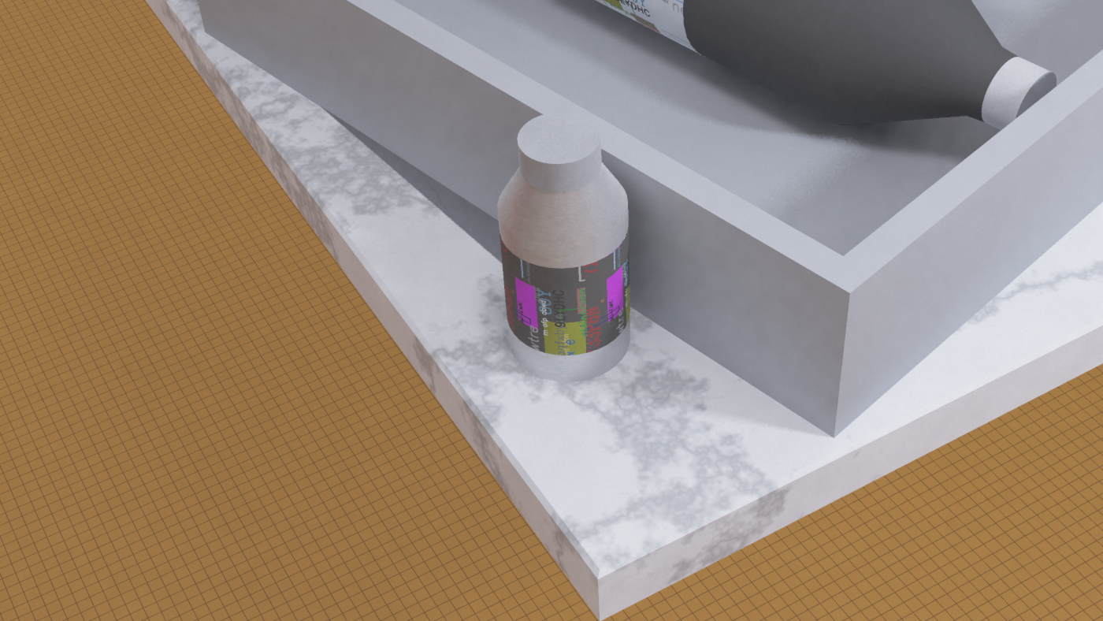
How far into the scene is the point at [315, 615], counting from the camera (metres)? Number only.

1.57

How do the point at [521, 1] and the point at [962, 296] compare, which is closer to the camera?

point at [962, 296]

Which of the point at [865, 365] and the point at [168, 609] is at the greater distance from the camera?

point at [168, 609]

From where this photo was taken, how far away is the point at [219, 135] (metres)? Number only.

2.13

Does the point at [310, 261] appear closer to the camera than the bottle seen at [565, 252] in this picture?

No

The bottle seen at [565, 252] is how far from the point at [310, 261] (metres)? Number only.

1.38

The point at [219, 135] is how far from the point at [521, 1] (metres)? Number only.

1.36

